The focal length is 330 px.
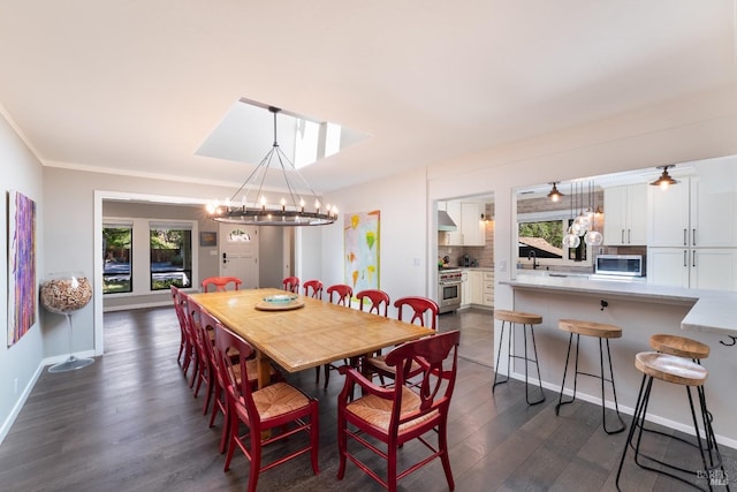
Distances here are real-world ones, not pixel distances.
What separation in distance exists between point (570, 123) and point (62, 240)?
5.53 metres

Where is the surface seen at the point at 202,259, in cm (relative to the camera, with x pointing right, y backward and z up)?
(-394, -771, -33)

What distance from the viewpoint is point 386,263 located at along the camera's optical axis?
4.73 m

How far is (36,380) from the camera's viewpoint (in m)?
3.23

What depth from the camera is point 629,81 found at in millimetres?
2037

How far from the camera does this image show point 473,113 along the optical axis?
2.53 m

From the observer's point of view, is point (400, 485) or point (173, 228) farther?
point (173, 228)

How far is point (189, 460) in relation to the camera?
2033 millimetres

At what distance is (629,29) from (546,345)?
254 cm

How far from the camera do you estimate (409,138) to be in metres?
3.11

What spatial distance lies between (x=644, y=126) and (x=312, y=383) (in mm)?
3541

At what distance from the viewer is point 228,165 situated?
157 inches

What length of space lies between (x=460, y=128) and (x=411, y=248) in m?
1.87

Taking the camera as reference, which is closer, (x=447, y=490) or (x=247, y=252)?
(x=447, y=490)

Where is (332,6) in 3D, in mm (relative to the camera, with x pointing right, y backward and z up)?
(-155, -1393, 1025)

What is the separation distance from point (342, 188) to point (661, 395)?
4.63 metres

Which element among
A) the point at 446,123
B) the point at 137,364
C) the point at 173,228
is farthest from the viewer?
the point at 173,228

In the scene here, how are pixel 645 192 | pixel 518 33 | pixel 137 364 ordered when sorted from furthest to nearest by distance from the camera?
pixel 645 192 → pixel 137 364 → pixel 518 33

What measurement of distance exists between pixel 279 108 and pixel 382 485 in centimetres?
256

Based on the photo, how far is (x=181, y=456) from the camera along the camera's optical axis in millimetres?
2066

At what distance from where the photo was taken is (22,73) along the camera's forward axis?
189cm

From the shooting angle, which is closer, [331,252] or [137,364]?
[137,364]

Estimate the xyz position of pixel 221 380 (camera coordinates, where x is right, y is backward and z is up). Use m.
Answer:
(-0.90, -2.00, -0.83)
